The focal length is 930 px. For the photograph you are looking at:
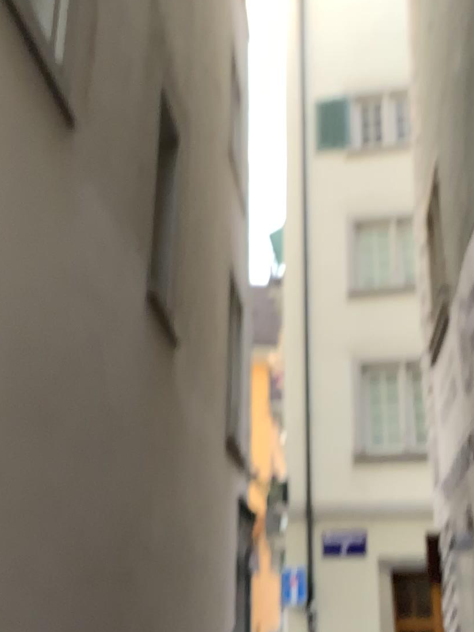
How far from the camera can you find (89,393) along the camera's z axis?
405 centimetres

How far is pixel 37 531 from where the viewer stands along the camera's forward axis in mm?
3332

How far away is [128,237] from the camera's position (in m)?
4.90

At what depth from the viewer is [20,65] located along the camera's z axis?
3181 millimetres

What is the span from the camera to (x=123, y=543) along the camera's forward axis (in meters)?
4.74

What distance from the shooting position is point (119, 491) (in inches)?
183

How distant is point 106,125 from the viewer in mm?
4465

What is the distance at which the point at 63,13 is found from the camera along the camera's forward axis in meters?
3.79
